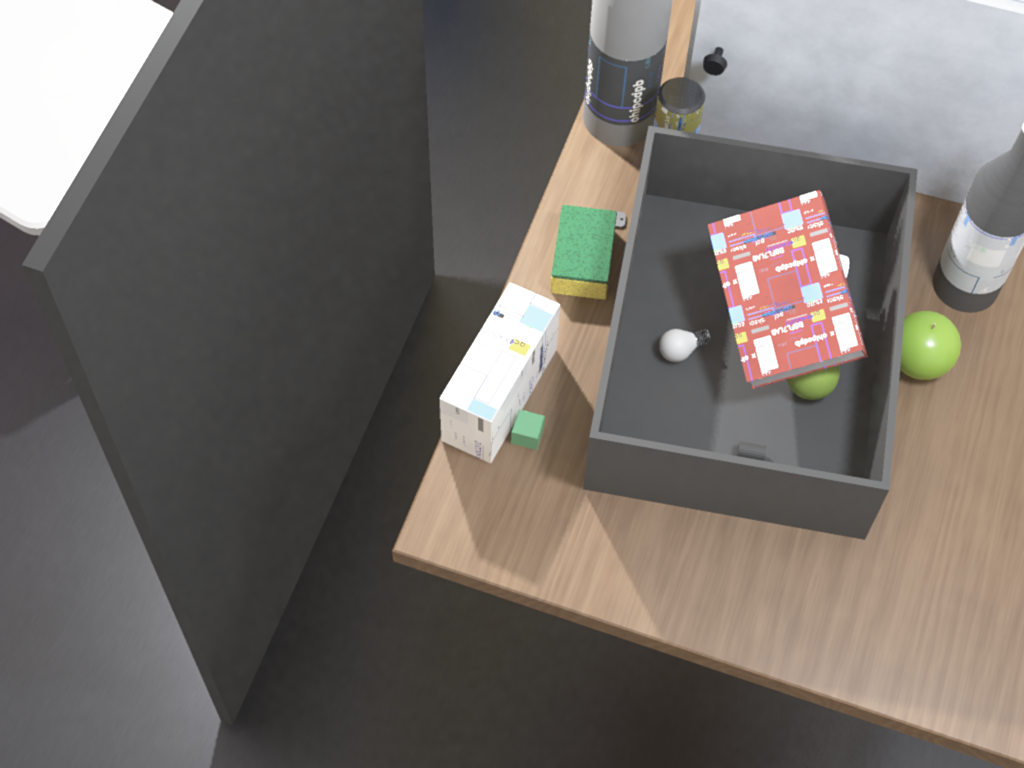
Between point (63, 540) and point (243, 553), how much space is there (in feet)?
1.675

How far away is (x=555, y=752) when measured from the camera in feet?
8.244

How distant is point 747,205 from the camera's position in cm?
193.6

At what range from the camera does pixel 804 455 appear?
5.867 feet

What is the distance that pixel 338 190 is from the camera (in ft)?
7.244

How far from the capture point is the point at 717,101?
193.3cm

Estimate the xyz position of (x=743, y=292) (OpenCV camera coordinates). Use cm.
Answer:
(24.5, -9.7, 175.7)

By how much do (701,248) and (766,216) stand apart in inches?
6.36

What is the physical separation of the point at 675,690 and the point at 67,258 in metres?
1.394

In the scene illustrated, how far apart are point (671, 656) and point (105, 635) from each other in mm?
883

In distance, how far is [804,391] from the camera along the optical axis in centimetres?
178.7

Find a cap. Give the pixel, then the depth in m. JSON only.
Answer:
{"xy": [751, 451], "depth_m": 1.767}

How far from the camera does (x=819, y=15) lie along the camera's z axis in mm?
1767

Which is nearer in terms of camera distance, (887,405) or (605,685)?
(887,405)

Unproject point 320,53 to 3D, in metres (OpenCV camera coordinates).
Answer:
(-0.227, -0.391, 1.967)

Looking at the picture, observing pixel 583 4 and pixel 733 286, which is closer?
pixel 733 286

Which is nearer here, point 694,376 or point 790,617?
point 790,617

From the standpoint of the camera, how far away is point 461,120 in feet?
10.174

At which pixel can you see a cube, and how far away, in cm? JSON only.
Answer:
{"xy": [527, 429], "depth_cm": 176.9}
